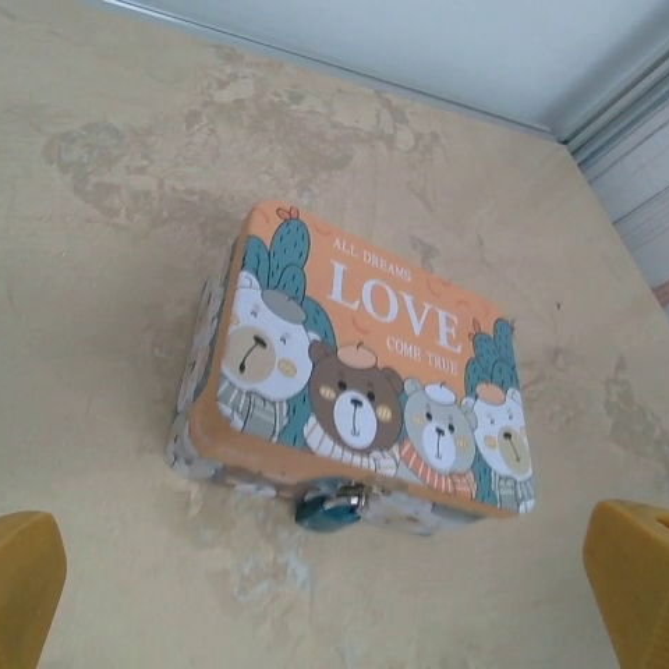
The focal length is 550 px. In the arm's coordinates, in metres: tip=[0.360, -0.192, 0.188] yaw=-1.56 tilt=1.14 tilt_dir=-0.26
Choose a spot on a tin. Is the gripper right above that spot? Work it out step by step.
Tin: at (361, 347)
Spot straight below the gripper: (99, 626)
Error right in the picture ≈ 0.079 m
Error up in the picture ≈ 0.117 m
Picture right, in the arm's axes = (cos(yaw), sin(yaw)) = (cos(-1.56), sin(-1.56)) = (0.011, -1.000)
Picture up, in the arm's axes = (-sin(yaw), cos(yaw)) = (1.000, 0.011)
Move = error right · picture right + error up · picture up = 0.079 · (0.011, -1.000) + 0.117 · (1.000, 0.011) = (0.118, -0.078) m
Goal = tip + move = (0.360, -0.192) + (0.118, -0.078) = (0.478, -0.270) m
Length of the move = √(0.118² + (-0.078)²) = 0.141 m
Lined up (within 0.02 m)? 0.141 ≥ 0.02, so no
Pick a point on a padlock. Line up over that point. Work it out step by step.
Padlock: at (331, 509)
Spot straight below the gripper: (99, 626)
Error right in the picture ≈ 0.093 m
Error up in the picture ≈ 0.055 m
Picture right, in the arm's axes = (cos(yaw), sin(yaw)) = (cos(-1.56), sin(-1.56)) = (0.011, -1.000)
Picture up, in the arm's axes = (-sin(yaw), cos(yaw)) = (1.000, 0.011)
Move = error right · picture right + error up · picture up = 0.093 · (0.011, -1.000) + 0.055 · (1.000, 0.011) = (0.056, -0.092) m
Goal = tip + move = (0.360, -0.192) + (0.056, -0.092) = (0.416, -0.284) m
Length of the move = √(0.056² + (-0.092)²) = 0.108 m
Lined up before moving (within 0.02 m)? 0.108 ≥ 0.02, so no
